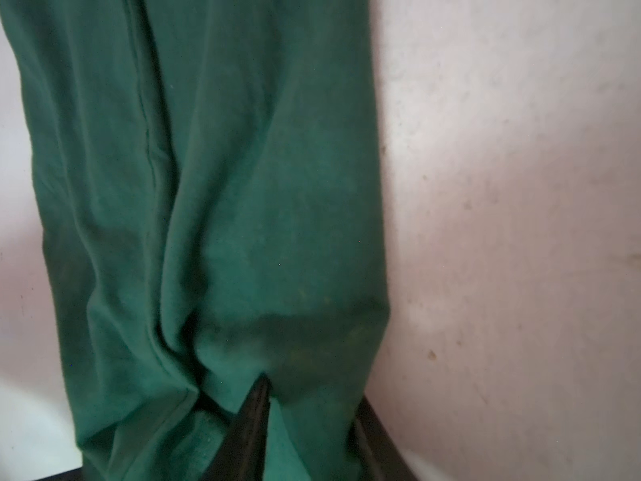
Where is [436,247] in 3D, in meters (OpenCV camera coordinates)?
(0.034, 0.002, 0.082)

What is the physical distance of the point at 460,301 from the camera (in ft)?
0.267

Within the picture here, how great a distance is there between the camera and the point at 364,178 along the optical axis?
82mm

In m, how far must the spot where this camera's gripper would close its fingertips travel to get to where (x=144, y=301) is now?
0.084

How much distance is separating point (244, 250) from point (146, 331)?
67 millimetres

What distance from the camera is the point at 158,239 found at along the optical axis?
0.371 feet

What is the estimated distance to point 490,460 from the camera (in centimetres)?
8.2

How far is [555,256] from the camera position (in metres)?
0.072

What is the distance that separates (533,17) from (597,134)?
30mm

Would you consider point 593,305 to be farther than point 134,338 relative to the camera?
No

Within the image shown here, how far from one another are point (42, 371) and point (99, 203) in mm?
195

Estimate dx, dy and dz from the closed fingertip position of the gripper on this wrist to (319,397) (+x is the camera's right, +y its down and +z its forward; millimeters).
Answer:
(7, -3, -8)

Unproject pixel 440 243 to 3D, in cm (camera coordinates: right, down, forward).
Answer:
(3.5, 0.1, 8.2)

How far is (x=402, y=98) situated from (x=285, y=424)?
10.5 cm

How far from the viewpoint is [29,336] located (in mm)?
218

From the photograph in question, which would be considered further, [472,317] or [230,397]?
[230,397]

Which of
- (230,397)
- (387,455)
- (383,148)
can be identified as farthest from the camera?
(230,397)

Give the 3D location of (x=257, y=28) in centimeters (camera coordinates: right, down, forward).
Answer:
(-2.0, -6.2, 8.3)

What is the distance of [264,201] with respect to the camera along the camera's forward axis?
0.301 ft

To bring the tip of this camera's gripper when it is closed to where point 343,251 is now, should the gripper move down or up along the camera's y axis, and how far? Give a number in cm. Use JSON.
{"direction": "up", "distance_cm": 4.7}

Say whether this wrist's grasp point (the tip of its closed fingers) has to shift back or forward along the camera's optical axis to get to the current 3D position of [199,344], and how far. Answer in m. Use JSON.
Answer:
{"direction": "forward", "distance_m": 0.019}

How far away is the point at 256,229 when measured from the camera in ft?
0.313

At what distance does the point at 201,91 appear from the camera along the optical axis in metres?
0.090

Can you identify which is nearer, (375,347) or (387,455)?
(387,455)

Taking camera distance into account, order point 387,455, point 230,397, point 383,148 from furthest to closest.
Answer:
1. point 230,397
2. point 383,148
3. point 387,455

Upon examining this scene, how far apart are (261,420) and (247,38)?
0.108 metres
